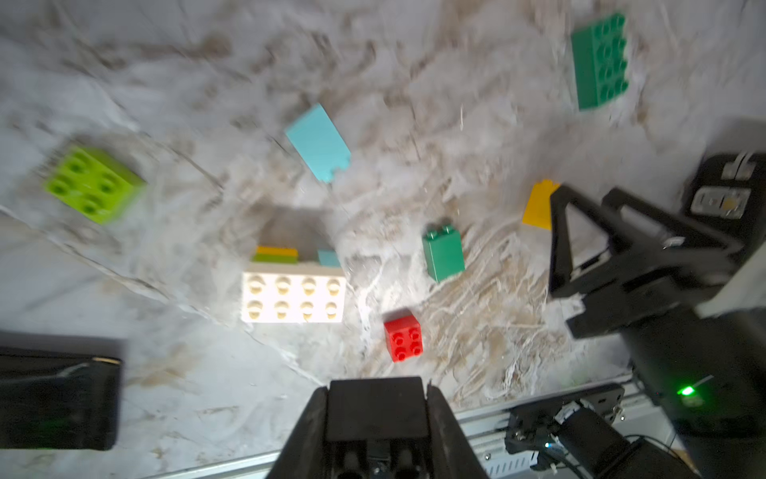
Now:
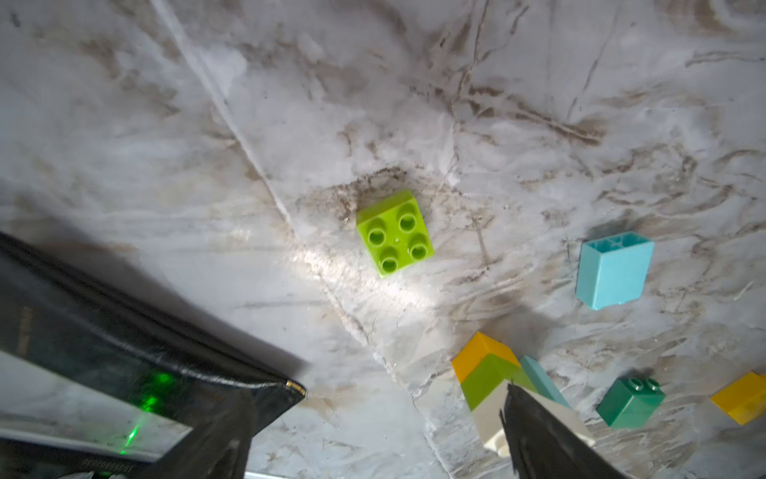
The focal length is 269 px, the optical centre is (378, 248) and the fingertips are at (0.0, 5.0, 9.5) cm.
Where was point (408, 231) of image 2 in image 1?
[84, 174]
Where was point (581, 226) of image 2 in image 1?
[274, 121]
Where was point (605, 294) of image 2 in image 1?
[318, 163]
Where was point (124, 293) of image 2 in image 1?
out of view
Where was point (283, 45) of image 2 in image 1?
out of view
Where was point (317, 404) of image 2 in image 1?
[162, 377]
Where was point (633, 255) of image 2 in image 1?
[311, 122]
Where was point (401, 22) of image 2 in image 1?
out of view
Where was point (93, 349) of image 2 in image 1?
out of view
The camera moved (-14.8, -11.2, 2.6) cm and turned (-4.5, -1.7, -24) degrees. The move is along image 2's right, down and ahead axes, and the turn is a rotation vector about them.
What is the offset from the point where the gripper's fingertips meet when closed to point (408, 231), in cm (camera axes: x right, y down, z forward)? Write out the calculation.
Match in image 1: (84, 174)
Lens distortion: small
Corrected for the turn = (84, 174) rotated by (4.5, 1.7, 24) degrees = (149, 39)
Parallax in x = 149 - 408 = -259 px
Pixels from centre = 149 - 378 = -229 px
Depth = (focal length * move right - pixels from centre * move ahead) / parallax = (269 * (-14.8) - (-229) * 2.6) / (-259) = (-3981.2 - (-595.4)) / (-259) = -3385.8 / (-259) = 13.1 cm
Right of the camera = (x - centre x) * depth / focal length = (408 - 378) * 13.1 / 269 = 1.5 cm
Down from the camera = (y - centre y) * depth / focal length = (231 - 248) * 13.1 / 269 = -0.8 cm
From the fingertips = (right, down, depth) - fingertips = (1.5, -0.8, 13.1) - (0.0, 5.0, 9.5) = (1.5, -5.8, 3.6) cm
Between the fingers? no
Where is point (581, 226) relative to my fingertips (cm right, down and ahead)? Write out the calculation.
Match in image 1: (274, 121)
Lens distortion: small
Corrected for the turn = (274, 121) rotated by (4.5, 1.7, 24) degrees = (345, 64)
Parallax in x = 345 - 581 = -236 px
Pixels from centre = 345 - 378 = -33 px
Depth = (focal length * move right - pixels from centre * move ahead) / parallax = (269 * (-14.8) - (-33) * 2.6) / (-236) = (-3981.2 - (-85.8)) / (-236) = -3895.4 / (-236) = 16.5 cm
Right of the camera = (x - centre x) * depth / focal length = (581 - 378) * 16.5 / 269 = 12.5 cm
Down from the camera = (y - centre y) * depth / focal length = (226 - 248) * 16.5 / 269 = -1.3 cm
From the fingertips = (right, down, depth) - fingertips = (12.5, -1.3, 16.5) - (0.0, 5.0, 9.5) = (12.5, -6.3, 7.0) cm
Between the fingers? no
